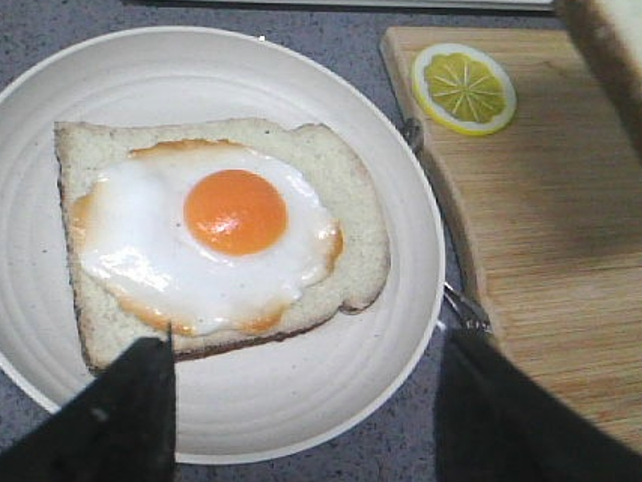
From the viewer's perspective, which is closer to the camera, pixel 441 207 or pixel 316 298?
pixel 316 298

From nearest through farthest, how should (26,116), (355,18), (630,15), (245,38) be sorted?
(630,15) → (26,116) → (245,38) → (355,18)

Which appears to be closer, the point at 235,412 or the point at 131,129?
the point at 235,412

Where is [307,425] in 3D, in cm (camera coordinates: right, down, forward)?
(-0.5, 6.8, 27.6)

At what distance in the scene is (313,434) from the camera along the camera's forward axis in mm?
270

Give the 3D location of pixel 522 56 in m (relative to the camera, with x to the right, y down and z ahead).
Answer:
(0.112, -0.103, 0.412)

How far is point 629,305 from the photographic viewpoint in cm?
34.9

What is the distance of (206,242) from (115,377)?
192 mm

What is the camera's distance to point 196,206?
295 millimetres

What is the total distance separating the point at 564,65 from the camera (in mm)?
419

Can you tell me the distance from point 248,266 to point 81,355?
7.0 cm

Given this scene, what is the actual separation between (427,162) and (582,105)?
0.105 m

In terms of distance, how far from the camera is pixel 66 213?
0.927 feet

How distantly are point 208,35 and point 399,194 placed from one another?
0.380 feet

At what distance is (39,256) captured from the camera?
0.291 m

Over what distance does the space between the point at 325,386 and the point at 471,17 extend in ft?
0.837

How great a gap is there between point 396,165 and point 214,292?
110 mm

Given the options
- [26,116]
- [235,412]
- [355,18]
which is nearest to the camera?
[235,412]

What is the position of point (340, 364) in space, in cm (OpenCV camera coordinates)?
(0.8, 5.0, 30.4)

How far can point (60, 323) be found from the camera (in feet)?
0.914

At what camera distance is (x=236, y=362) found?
295 millimetres

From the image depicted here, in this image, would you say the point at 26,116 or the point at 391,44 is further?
the point at 391,44

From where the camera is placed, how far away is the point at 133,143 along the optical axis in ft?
0.998
